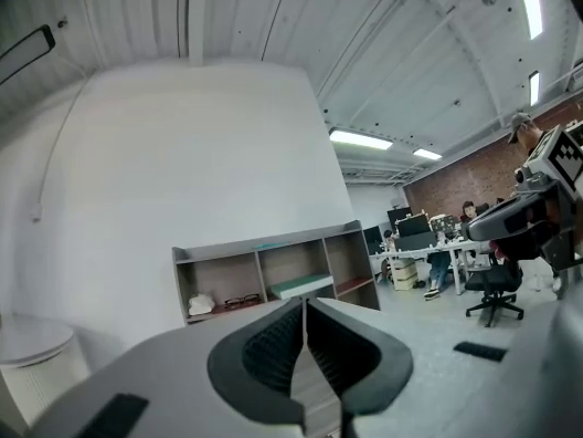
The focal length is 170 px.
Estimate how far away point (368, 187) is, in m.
4.31
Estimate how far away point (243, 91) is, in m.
0.95
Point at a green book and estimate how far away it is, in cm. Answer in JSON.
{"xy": [300, 287], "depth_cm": 62.7}
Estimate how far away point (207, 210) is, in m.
0.71
